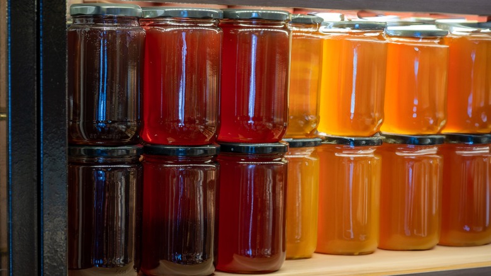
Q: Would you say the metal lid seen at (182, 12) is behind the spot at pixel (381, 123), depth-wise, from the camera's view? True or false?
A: False.
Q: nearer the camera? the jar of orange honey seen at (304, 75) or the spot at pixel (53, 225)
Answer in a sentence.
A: Between the jar of orange honey seen at (304, 75) and the spot at pixel (53, 225), the one that comes first in depth is the spot at pixel (53, 225).
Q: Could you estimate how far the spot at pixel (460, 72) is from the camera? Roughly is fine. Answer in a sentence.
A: The picture puts the spot at pixel (460, 72) at a depth of 5 feet.
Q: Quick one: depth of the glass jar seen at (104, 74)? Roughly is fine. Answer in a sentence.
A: The estimated depth of the glass jar seen at (104, 74) from the camera is 4 feet.
